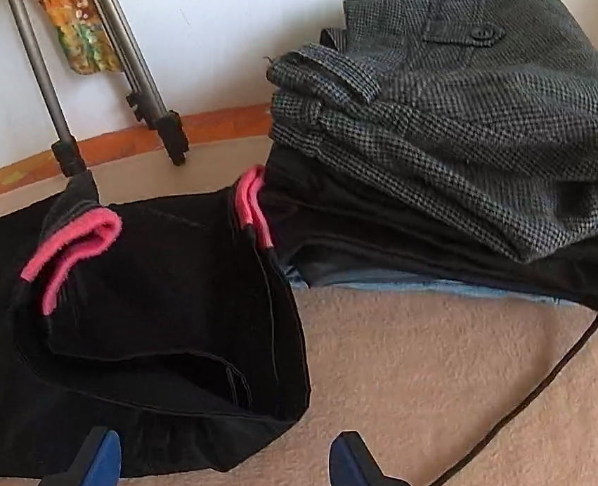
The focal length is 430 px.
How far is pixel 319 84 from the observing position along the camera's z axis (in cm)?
21.0

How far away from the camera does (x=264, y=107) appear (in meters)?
0.456

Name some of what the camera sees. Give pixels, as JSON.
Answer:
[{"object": "thin black cord", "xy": [531, 397]}]

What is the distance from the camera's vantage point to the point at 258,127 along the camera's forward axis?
1.425ft

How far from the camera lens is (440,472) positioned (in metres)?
0.180

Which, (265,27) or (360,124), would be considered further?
(265,27)

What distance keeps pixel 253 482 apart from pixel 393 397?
83mm

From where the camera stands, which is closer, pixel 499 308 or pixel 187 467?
pixel 187 467

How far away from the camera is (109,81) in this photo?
0.449 meters

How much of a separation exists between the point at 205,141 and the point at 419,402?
1.075 ft

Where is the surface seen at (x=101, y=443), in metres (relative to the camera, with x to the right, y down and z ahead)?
(-0.048, 0.048, 0.089)

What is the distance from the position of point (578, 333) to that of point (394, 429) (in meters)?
0.144

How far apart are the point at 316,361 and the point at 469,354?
88mm

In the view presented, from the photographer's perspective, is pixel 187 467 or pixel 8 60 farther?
pixel 8 60

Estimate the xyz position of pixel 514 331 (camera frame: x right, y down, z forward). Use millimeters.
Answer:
(132, 47, 236)

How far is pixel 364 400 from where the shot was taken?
0.686 feet

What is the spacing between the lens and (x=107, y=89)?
1.488ft

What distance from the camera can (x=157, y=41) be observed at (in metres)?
0.399
